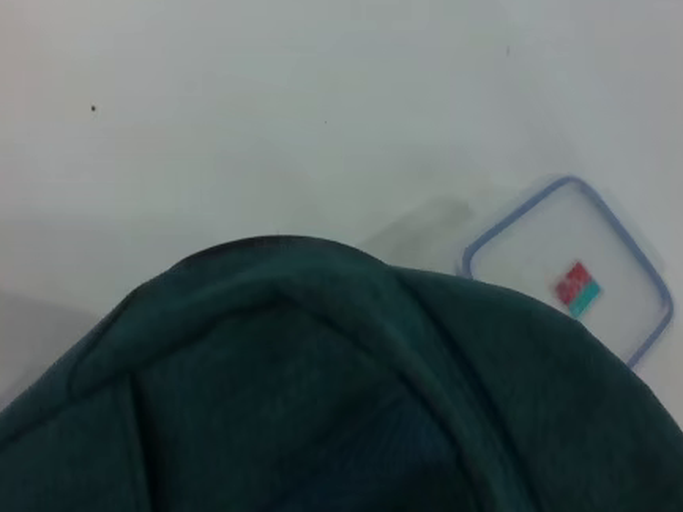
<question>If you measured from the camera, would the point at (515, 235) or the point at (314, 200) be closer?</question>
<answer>the point at (314, 200)</answer>
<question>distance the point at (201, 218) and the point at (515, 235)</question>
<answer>approximately 0.197m</answer>
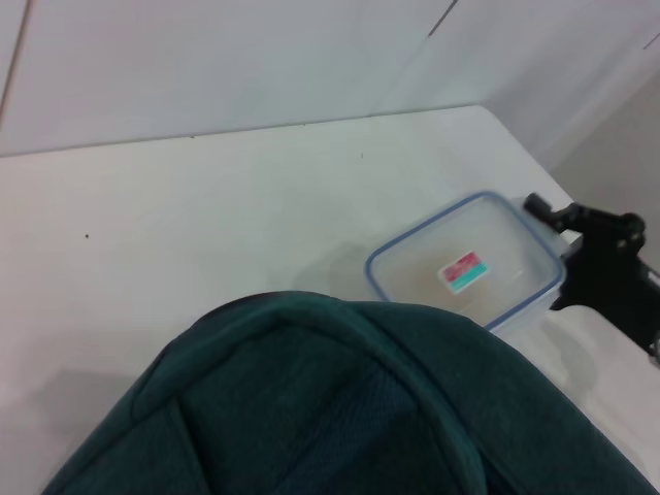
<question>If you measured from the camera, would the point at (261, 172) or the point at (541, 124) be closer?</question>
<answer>the point at (261, 172)</answer>
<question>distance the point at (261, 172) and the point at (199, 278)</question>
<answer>approximately 0.133m</answer>
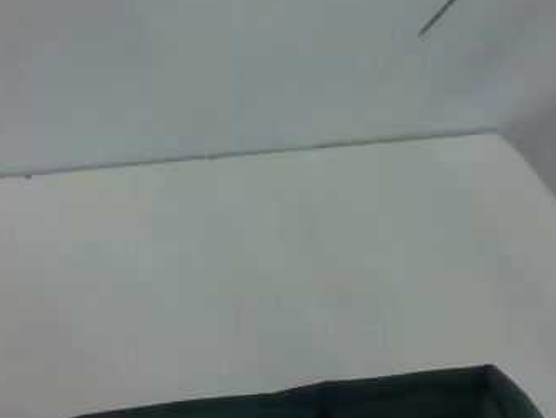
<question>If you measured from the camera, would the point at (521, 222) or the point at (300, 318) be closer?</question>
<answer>the point at (300, 318)</answer>
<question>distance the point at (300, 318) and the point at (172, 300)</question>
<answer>approximately 0.083m</answer>
